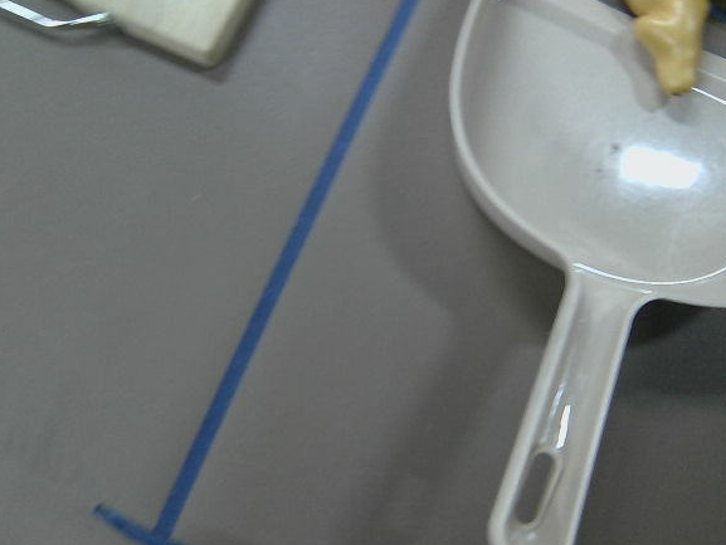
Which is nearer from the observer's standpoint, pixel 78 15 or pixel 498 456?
pixel 498 456

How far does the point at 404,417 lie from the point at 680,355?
6.16 inches

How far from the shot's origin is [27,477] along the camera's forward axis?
31.5cm

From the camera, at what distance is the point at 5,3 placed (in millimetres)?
348

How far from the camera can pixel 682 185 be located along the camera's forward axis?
0.334 m

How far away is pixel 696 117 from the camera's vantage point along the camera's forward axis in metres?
0.338

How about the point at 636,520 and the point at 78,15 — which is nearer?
the point at 636,520

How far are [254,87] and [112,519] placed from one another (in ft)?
0.823

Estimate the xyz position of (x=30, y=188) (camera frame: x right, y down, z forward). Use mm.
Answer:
(-189, -48, 334)

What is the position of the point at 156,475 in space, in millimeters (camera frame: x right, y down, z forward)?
(-111, 109, 315)

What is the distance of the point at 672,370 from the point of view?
1.055ft

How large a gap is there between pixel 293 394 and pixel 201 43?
0.203 m

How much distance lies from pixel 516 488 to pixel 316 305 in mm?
145

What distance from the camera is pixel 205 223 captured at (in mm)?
332

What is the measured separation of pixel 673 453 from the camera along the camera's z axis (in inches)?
12.45

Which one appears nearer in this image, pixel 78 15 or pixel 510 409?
pixel 510 409

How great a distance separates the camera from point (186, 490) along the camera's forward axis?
12.37 inches

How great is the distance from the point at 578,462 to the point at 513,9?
0.842ft

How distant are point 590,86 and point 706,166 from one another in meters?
0.081

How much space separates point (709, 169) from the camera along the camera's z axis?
33.5cm

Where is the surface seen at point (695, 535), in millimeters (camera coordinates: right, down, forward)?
(178, 141, 311)
